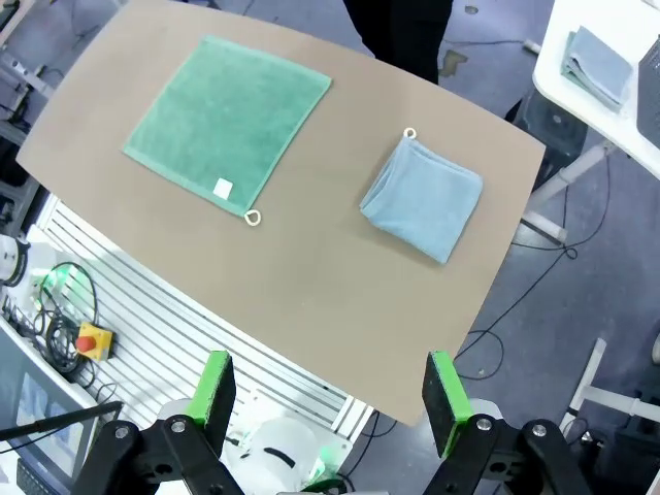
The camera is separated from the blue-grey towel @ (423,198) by 62 centimeters.
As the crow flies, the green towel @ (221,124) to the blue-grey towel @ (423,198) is 42 centimeters.
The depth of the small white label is 68 centimeters.
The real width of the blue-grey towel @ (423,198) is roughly 17 centimeters.
